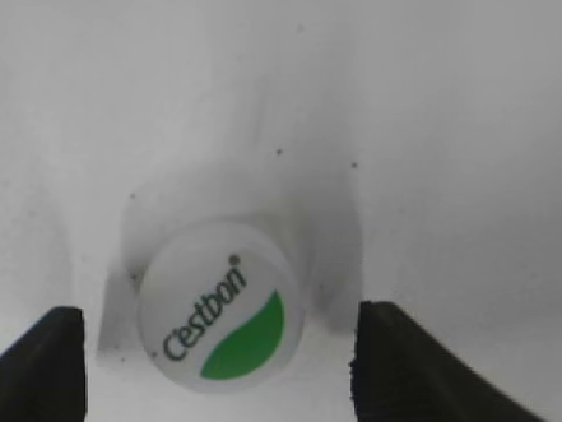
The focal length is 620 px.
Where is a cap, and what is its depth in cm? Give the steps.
Position in the image: (219, 316)
Endpoints: (212, 222), (226, 388)
Size in pixels = √((226 - 212)² + (388 - 222)²) = 167 px
Real size ≈ 2.9 cm
Depth = focal length × real size / size in pixels = 620 × 2.9 / 167 = 10.8 cm
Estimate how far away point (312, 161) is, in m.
0.113
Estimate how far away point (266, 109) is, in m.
0.111
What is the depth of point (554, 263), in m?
0.118
